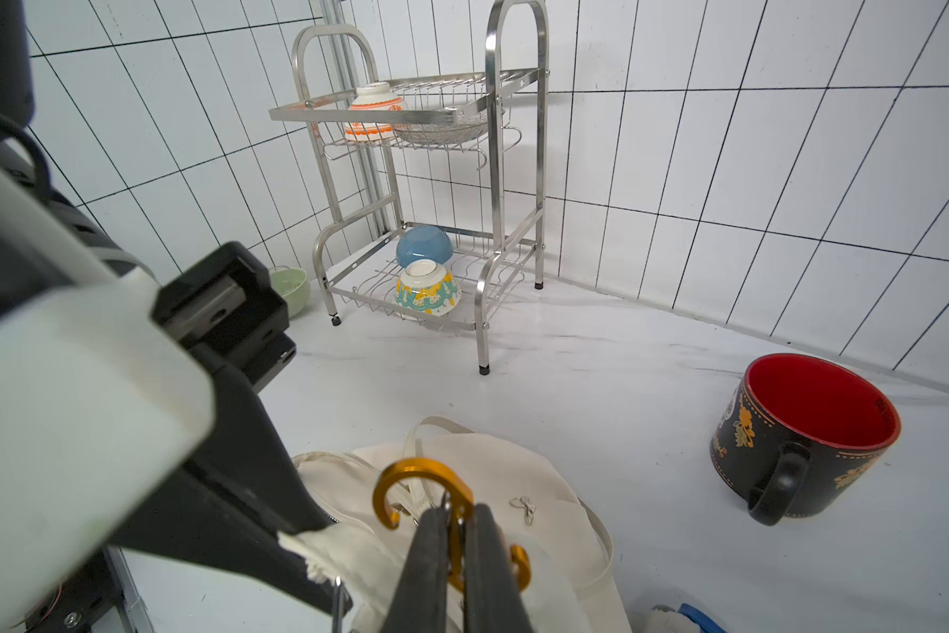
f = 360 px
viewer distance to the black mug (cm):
30.1
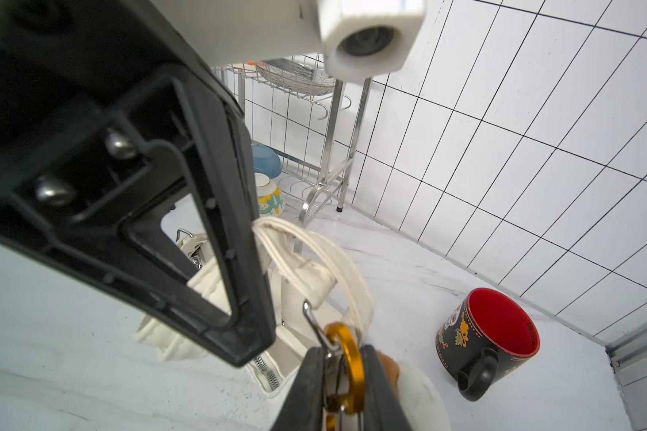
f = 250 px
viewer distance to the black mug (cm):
35.2
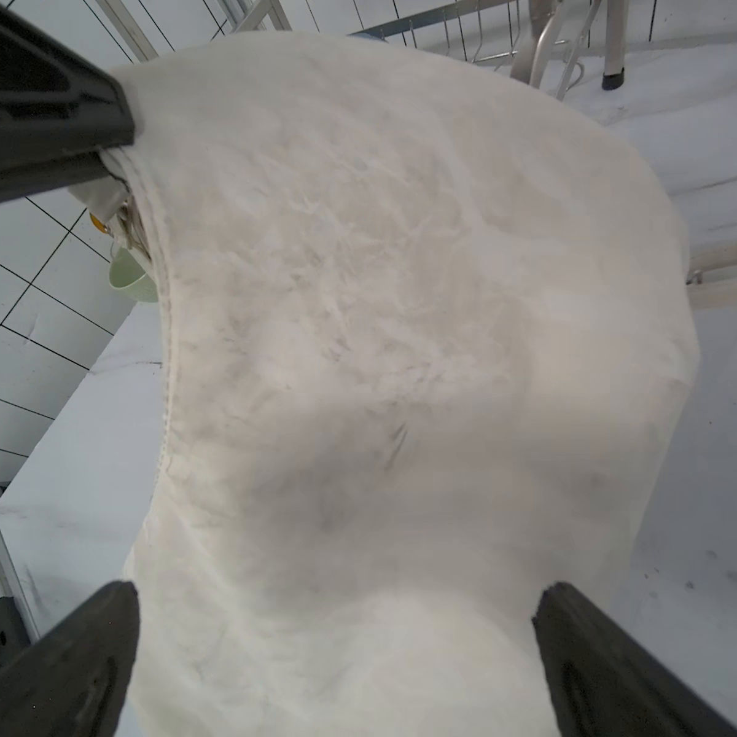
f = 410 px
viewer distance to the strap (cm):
24.7
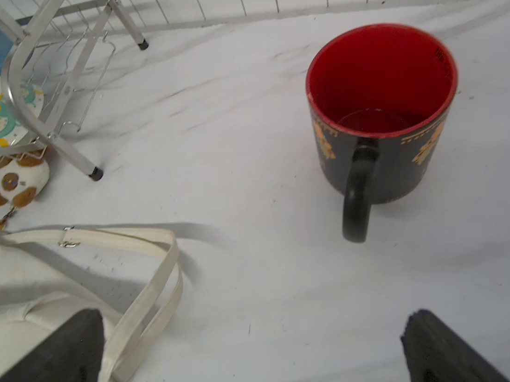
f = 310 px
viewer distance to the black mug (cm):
27.3
